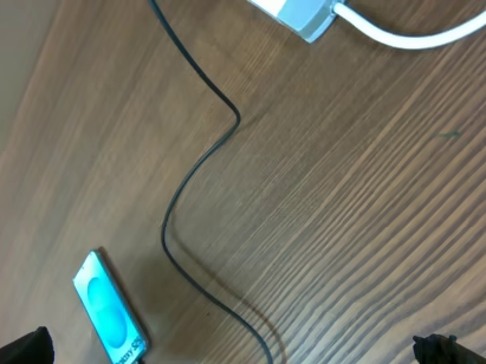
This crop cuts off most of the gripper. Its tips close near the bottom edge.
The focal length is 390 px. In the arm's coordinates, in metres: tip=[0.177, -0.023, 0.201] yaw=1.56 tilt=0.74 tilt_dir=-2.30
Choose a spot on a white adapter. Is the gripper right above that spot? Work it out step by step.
White adapter: pixel (308, 23)
Where the gripper would land: (409, 269)
Offset right in the image ≈ -0.069 m
Offset up in the image ≈ 0.190 m
Image right, in the arm's axes = (cos(yaw), sin(yaw)) = (cos(1.56), sin(1.56)) = (0.011, 1.000)
Image up, in the arm's axes = (-sin(yaw), cos(yaw)) = (-1.000, 0.011)
Move = offset right × image right + offset up × image up = -0.069 × (0.011, 1.000) + 0.190 × (-1.000, 0.011) = (-0.191, -0.067) m
Target = tip + move = (0.177, -0.023) + (-0.191, -0.067) = (-0.014, -0.090) m
Length of the move = √((-0.191)² + (-0.067)²) = 0.202 m
Lined up (within 0.02 m)? 0.202 ≥ 0.02, so no
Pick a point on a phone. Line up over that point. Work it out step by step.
Phone: pixel (121, 335)
Where the gripper would land: (409, 269)
Offset right in the image ≈ -0.309 m
Offset up in the image ≈ -0.098 m
Image right, in the arm's axes = (cos(yaw), sin(yaw)) = (cos(1.56), sin(1.56)) = (0.011, 1.000)
Image up, in the arm's axes = (-sin(yaw), cos(yaw)) = (-1.000, 0.011)
Move = offset right × image right + offset up × image up = -0.309 × (0.011, 1.000) + (-0.098) × (-1.000, 0.011) = (0.095, -0.310) m
Target = tip + move = (0.177, -0.023) + (0.095, -0.310) = (0.272, -0.333) m
Length of the move = √(0.095² + (-0.310)²) = 0.324 m
Lined up already (within 0.02 m)? 0.324 ≥ 0.02, so no
